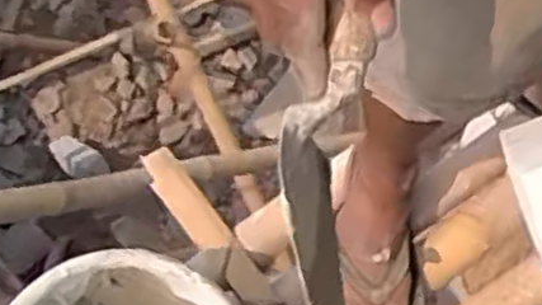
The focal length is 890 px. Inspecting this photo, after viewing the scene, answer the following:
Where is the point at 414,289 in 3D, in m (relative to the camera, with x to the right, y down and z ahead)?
(0.158, 0.150, 0.966)

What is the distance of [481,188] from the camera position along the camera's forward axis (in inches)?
42.54

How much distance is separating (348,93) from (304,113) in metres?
0.024

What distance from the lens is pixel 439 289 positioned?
102.0 centimetres

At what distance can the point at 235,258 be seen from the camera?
3.327 ft

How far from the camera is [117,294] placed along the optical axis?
3.008 feet

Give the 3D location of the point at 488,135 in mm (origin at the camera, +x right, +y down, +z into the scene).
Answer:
(270, -21, 1108)

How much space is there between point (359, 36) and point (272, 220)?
64.0cm

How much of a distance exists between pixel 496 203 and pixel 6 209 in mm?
933

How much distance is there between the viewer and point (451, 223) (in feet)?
3.444

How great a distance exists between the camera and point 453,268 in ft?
3.377

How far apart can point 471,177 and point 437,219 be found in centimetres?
7.6

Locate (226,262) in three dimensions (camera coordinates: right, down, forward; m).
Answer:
(-0.051, 0.126, 1.009)

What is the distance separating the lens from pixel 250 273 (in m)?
1.016

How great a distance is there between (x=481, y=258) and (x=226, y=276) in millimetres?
302

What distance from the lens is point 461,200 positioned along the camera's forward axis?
1072 millimetres

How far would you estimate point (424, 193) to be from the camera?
106.1 centimetres
